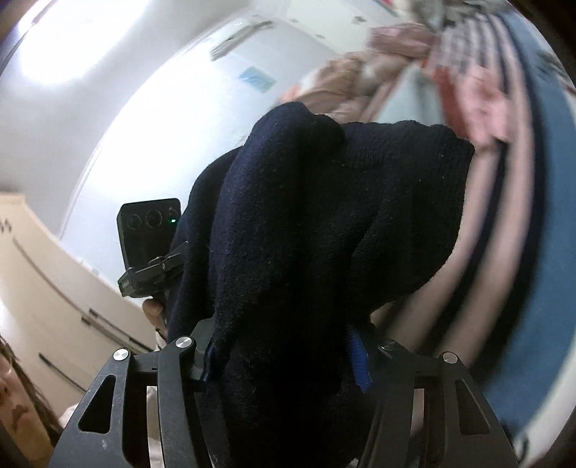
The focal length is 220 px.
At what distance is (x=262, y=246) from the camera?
0.08 metres

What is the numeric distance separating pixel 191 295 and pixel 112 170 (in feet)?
9.19

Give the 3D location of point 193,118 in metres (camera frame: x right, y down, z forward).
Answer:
(-1.047, -1.462, 2.120)

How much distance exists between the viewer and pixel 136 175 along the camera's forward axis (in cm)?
201.5

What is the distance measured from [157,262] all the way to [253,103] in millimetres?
2753

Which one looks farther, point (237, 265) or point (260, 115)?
point (260, 115)

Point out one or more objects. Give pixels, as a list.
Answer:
- striped blanket (504, 234)
- navy knit garment (324, 223)
- wall-mounted air conditioner (239, 34)

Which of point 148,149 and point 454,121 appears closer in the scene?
point 454,121

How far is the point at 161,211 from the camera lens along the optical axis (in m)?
0.23

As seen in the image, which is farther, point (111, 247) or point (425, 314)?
point (111, 247)

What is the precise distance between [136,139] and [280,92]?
1.86m

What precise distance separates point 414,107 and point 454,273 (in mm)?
246

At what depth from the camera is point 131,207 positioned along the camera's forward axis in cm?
19.7

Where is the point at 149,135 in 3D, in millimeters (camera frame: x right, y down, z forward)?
(-1559, -1274, 1998)

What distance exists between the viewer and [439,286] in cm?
18.7

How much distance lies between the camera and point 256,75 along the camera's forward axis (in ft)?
7.30

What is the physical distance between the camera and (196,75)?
6.660 ft

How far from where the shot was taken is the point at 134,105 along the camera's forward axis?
1.87 metres
